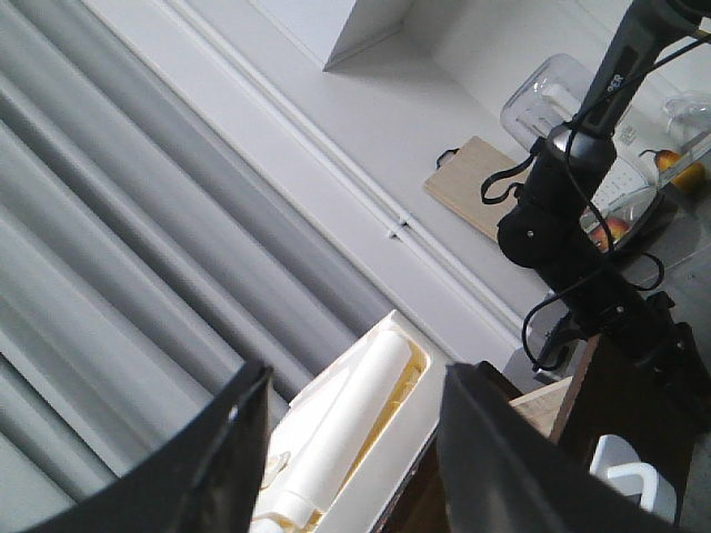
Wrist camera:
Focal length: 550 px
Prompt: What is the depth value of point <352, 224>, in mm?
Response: 1200 millimetres

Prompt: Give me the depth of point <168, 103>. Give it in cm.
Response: 112.8 centimetres

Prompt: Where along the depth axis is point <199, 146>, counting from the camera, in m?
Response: 1.119 metres

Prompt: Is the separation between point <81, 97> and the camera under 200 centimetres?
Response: Yes

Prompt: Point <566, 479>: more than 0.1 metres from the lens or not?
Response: No

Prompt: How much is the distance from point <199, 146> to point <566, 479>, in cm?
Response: 112.6 centimetres

